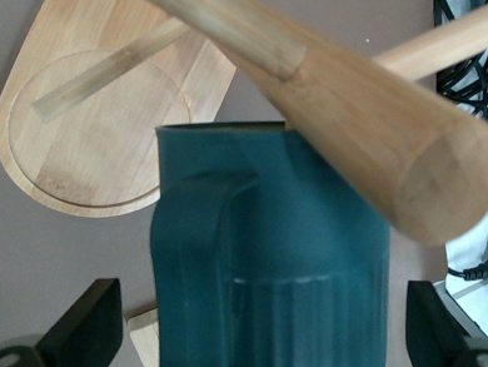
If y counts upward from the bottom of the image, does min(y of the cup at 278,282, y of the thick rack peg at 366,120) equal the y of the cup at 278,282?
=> yes
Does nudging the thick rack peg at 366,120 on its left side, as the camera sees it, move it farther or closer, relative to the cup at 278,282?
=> farther
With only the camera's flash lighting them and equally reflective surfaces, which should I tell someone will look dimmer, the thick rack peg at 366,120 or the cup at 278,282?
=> the cup
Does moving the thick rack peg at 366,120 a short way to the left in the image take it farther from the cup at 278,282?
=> no
